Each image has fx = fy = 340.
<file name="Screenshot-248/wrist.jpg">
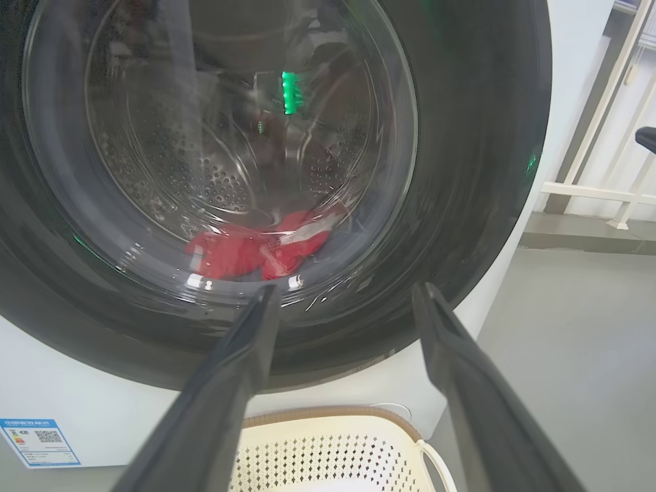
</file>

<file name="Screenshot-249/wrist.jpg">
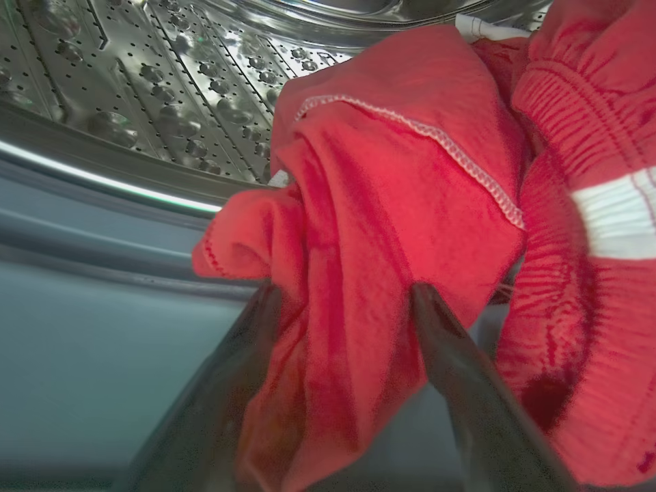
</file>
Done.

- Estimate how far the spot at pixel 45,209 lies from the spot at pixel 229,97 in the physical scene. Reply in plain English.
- Straight line: 6.6 inches.
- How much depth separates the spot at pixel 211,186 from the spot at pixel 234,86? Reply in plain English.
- Depth difference is 4.9 inches.
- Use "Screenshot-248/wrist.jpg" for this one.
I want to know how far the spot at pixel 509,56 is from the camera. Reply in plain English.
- I'd say 8.9 inches.
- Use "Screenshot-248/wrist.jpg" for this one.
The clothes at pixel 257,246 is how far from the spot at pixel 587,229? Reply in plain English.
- That's roughly 64.4 inches.
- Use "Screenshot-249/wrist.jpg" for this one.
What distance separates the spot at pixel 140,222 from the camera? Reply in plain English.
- 4.7 inches.
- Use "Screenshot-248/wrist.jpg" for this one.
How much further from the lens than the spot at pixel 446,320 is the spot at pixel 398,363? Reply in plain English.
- It's 13.6 inches farther away.
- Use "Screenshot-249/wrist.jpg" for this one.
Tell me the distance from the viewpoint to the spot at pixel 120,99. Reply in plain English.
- It's roughly 8.6 inches from the lens.
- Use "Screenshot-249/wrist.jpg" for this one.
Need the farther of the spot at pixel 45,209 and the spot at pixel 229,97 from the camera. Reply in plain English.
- Probably the spot at pixel 229,97.
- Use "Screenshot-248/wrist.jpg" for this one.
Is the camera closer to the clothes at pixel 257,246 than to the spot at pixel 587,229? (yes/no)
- yes
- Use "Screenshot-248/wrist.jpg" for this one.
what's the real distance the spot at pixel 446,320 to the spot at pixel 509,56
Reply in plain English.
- The distance is about 9.1 inches.
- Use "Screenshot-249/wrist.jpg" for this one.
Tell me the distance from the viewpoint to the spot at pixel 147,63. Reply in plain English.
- It's about 9.2 inches away.
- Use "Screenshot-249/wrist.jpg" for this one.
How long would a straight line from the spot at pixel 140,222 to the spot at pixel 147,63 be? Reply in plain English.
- Roughly 6.8 inches.
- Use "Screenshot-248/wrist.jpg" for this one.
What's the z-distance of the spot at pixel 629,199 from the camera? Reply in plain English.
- Roughly 56.8 inches from the viewpoint.
